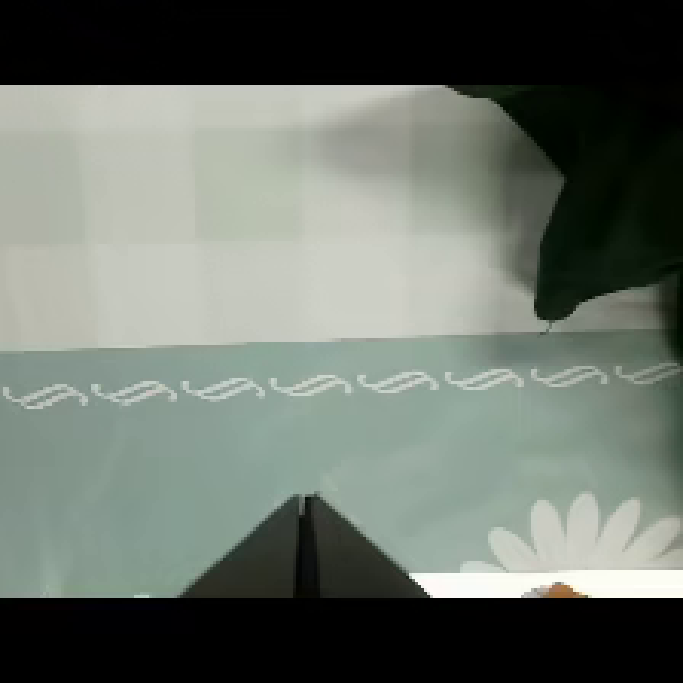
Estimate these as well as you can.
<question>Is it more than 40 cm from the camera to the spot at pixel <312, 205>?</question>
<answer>No</answer>
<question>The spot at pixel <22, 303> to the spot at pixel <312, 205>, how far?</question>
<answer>~12.2 cm</answer>
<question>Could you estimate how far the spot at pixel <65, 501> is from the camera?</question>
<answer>~30.8 cm</answer>
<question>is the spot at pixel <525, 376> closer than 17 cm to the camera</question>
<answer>No</answer>
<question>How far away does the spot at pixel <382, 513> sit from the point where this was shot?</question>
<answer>~31.8 cm</answer>
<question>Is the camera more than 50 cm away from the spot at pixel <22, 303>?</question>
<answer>No</answer>
